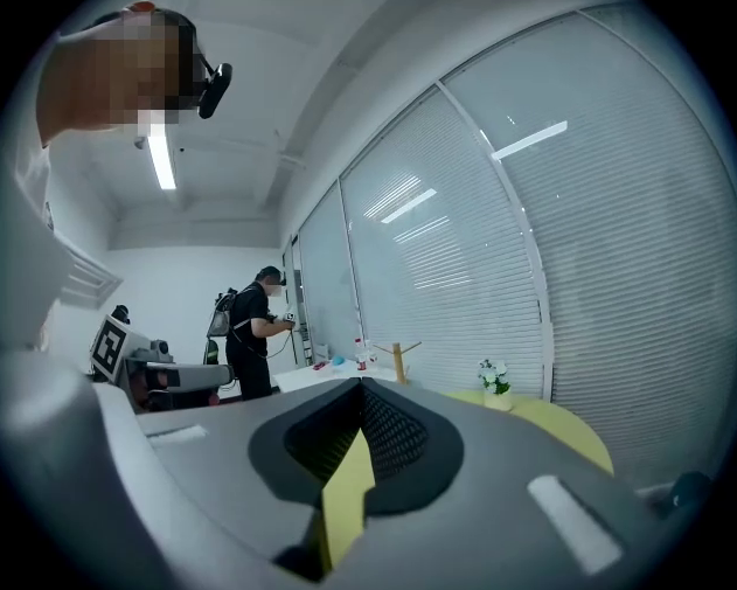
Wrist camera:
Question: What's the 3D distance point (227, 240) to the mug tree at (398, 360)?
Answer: Somewhere around 3320 mm.

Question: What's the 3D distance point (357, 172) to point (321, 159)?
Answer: Somewhere around 777 mm.

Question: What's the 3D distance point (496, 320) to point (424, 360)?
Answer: Somewhere around 449 mm.

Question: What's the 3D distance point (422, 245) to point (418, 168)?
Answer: Somewhere around 451 mm.

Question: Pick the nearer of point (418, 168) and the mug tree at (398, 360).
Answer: The mug tree at (398, 360), it seems.

